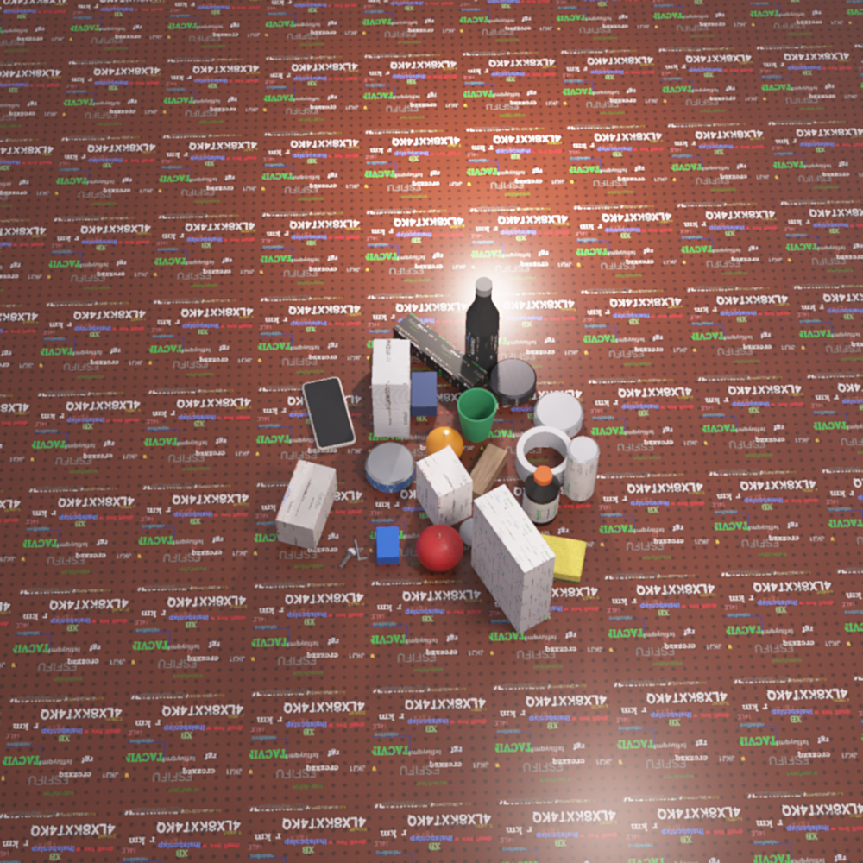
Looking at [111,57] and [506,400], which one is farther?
[111,57]

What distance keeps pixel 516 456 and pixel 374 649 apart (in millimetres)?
423

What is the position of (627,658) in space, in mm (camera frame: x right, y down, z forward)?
(320, 370, 3177)

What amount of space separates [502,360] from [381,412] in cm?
25.7

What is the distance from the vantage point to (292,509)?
323.7 centimetres

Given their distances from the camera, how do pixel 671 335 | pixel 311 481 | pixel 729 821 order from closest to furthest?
1. pixel 729 821
2. pixel 311 481
3. pixel 671 335

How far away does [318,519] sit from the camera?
323.9 cm

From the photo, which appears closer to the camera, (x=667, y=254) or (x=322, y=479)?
(x=322, y=479)

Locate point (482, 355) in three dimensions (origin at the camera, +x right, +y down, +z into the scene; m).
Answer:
(0.090, -0.133, 3.418)

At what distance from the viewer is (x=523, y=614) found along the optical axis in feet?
10.304

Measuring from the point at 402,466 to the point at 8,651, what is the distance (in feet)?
2.375

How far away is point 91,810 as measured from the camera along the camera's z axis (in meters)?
3.041

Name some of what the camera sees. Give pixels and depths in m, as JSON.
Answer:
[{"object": "can", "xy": [513, 382], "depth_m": 3.415}, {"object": "cup", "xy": [476, 413], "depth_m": 3.400}]

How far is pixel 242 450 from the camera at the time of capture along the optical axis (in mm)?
3383

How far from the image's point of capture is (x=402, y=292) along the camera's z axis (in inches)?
140.15

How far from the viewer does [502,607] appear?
3214 mm

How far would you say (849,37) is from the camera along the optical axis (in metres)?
3.885

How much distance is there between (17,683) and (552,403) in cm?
102.1
